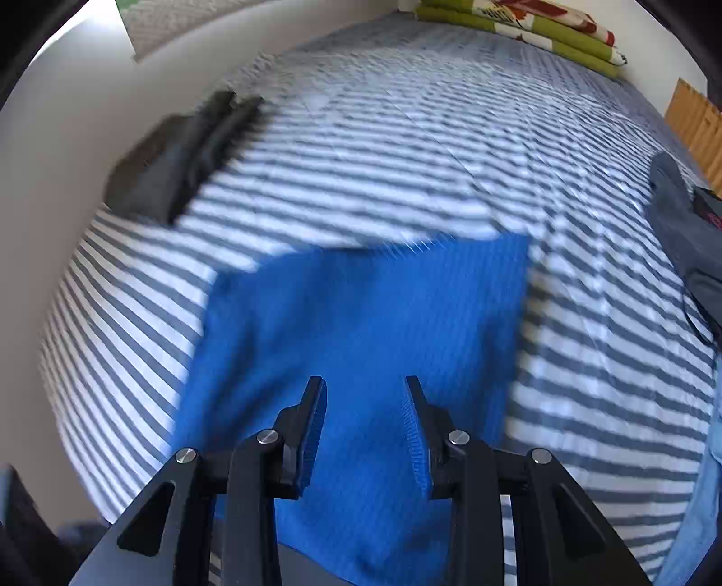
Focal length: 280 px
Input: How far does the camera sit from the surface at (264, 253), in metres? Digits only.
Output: 0.222
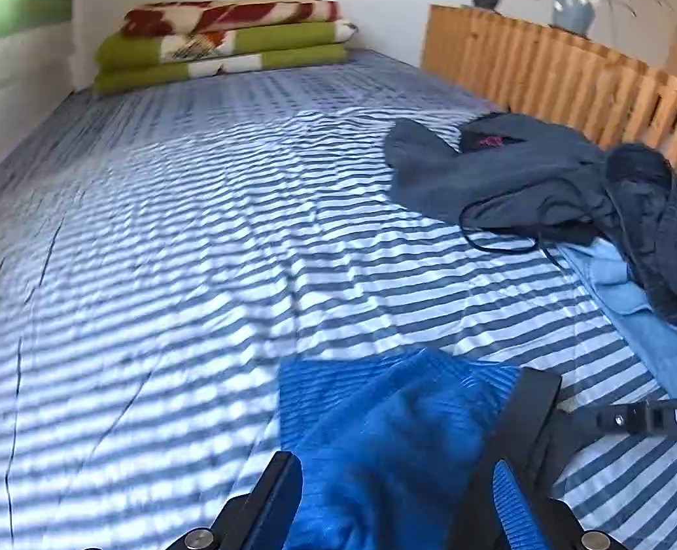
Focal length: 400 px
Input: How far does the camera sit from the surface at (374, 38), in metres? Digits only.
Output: 1.707
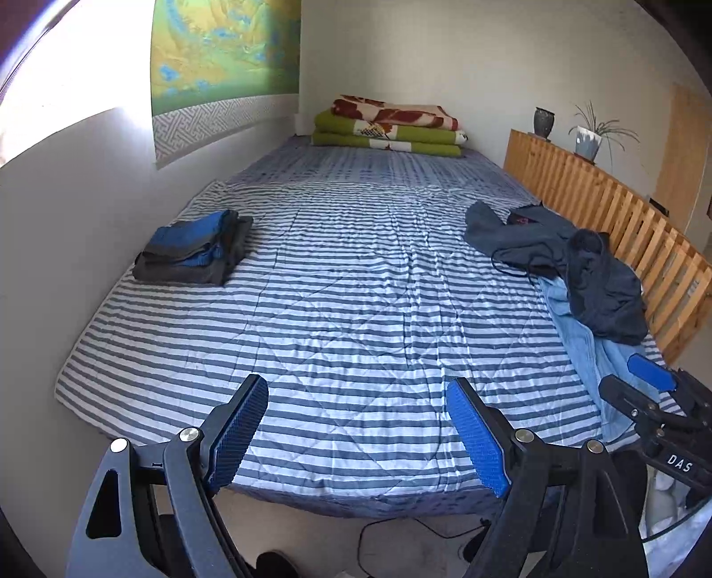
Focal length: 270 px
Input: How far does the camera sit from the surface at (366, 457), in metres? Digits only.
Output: 0.284
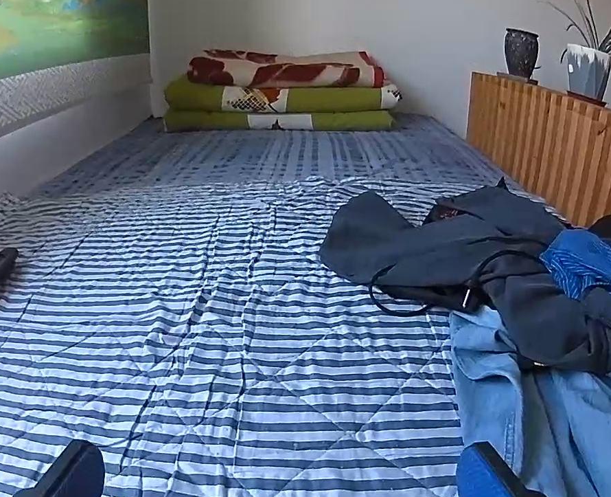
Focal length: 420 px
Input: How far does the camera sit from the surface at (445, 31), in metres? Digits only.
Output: 1.789
